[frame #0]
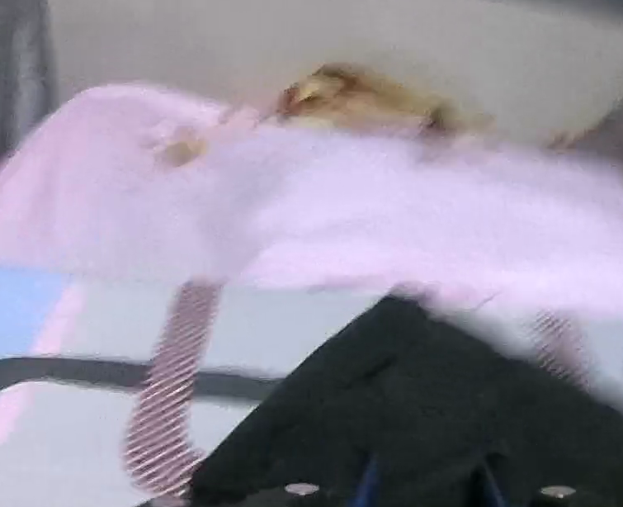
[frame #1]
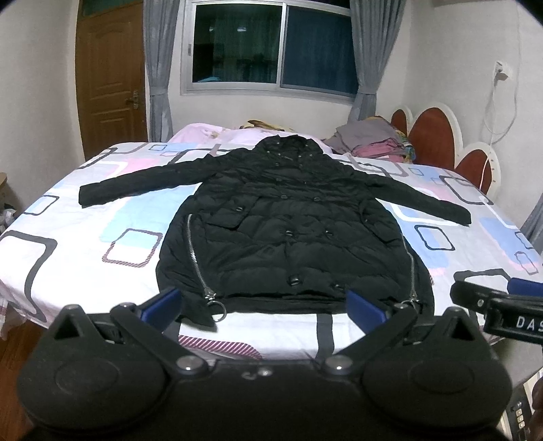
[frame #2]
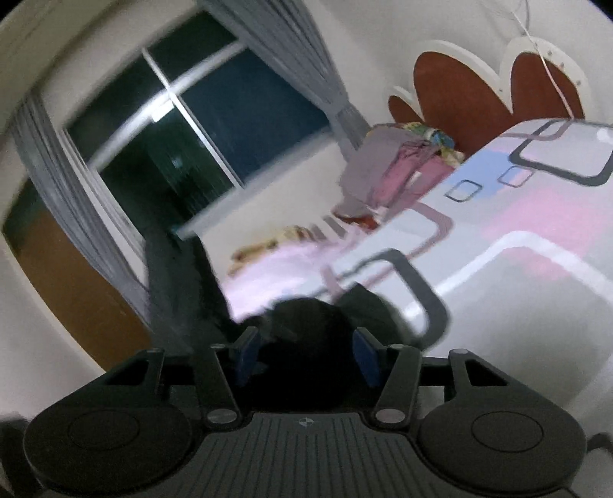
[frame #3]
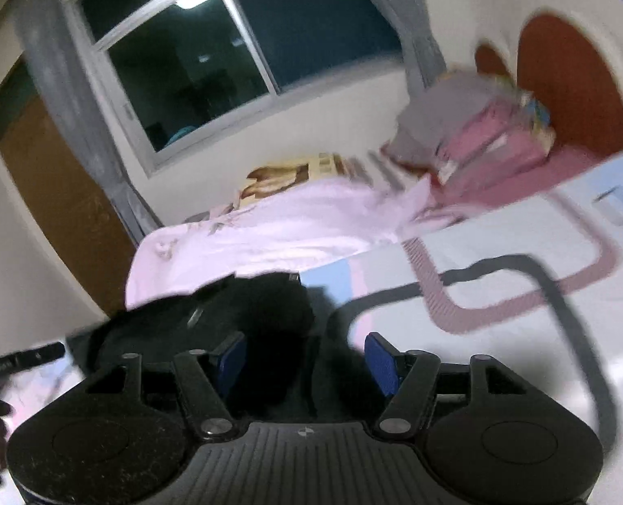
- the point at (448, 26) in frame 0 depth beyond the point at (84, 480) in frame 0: 1.3 m
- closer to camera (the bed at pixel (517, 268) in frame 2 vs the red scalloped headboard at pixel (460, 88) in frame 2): The bed
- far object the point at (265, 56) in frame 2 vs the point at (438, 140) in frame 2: The point at (265, 56) in frame 2
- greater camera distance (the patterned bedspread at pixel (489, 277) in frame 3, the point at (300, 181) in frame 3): The point at (300, 181) in frame 3
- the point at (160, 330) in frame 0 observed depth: 0.3 m
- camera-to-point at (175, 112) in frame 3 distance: 1.4 m
